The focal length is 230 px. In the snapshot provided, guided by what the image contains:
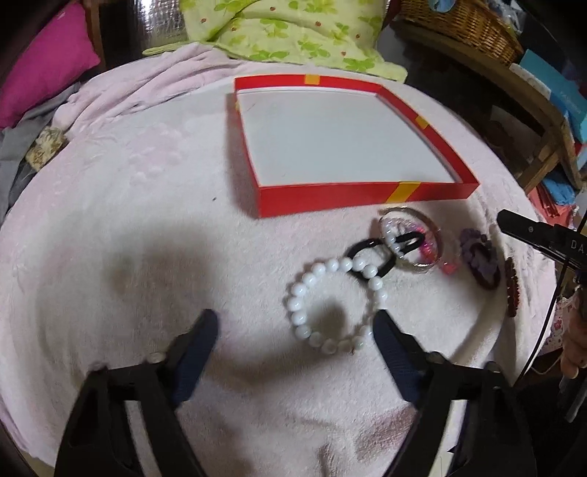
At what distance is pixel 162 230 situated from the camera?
0.517 ft

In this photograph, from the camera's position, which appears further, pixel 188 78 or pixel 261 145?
pixel 188 78

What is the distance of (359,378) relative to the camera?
123 millimetres

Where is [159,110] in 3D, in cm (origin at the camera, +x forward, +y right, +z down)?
(27.3, -22.6, -23.9)

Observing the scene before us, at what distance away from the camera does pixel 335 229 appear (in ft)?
0.57

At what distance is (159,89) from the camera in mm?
302

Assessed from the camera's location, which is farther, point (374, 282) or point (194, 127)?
point (194, 127)

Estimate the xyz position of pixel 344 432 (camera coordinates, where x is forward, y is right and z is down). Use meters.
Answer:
(0.105, 0.032, 0.113)

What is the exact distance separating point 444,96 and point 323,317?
1126 millimetres

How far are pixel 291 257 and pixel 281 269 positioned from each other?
1.1 centimetres

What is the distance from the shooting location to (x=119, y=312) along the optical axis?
12.1 cm

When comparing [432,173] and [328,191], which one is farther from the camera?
[432,173]

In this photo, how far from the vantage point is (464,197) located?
21.7cm

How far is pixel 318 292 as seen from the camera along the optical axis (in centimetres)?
14.8

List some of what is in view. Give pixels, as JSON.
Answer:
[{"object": "black hair tie", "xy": [354, 250]}]

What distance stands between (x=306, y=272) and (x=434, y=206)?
0.16m

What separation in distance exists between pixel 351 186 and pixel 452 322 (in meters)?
0.14

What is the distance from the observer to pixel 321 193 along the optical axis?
160mm
